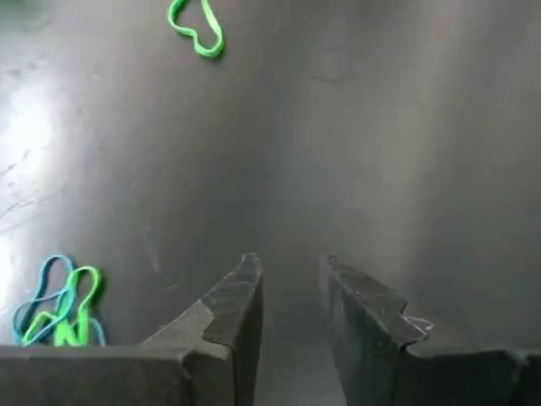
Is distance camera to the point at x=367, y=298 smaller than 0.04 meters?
no

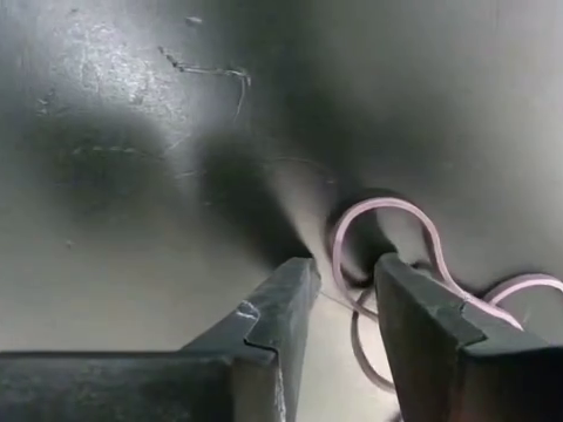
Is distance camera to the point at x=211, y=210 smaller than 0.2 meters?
yes

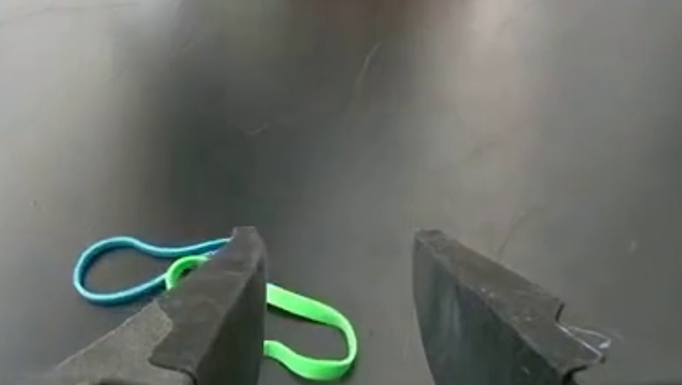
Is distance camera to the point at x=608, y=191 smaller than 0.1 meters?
no

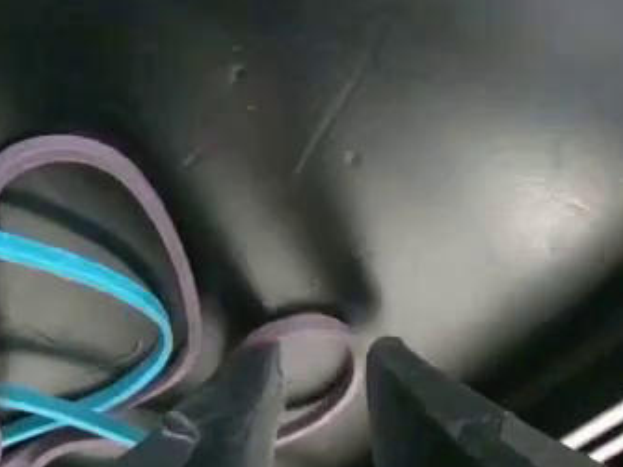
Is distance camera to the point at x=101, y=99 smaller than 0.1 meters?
yes

